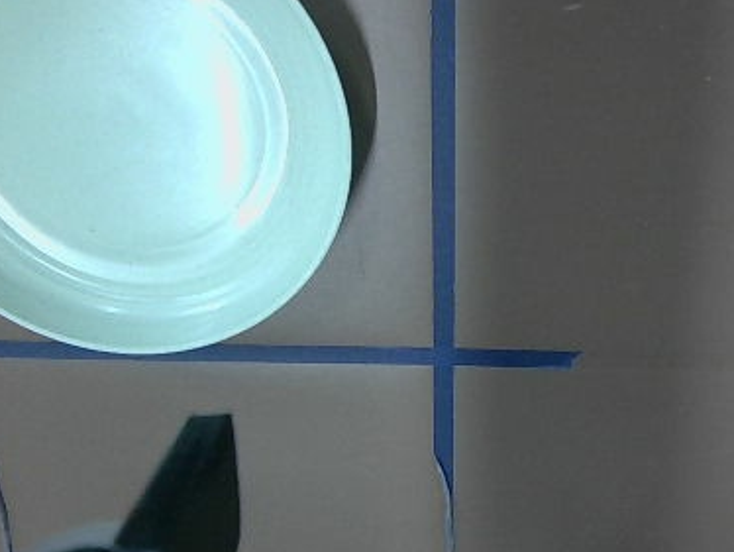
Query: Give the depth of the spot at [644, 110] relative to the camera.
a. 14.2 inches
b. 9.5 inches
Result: a
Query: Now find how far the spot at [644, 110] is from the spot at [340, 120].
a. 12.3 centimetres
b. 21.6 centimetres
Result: a
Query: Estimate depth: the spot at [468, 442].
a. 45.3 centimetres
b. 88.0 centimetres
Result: a
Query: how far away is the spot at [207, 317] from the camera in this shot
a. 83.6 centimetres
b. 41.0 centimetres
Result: b
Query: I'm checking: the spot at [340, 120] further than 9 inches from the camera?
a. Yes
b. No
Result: a
